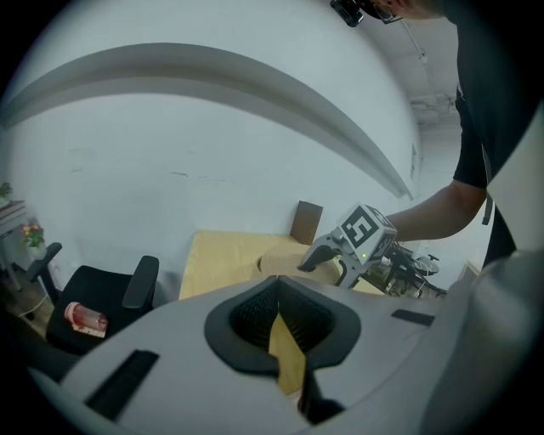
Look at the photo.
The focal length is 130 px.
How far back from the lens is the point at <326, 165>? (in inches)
29.9 in

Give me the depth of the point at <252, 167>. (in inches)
22.8 in

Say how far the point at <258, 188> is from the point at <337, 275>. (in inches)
19.6 in

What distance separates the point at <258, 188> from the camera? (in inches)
24.4 in

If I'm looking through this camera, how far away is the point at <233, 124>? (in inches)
19.0 in

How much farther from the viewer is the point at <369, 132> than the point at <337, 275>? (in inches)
14.3 in

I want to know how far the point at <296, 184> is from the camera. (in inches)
27.7 in

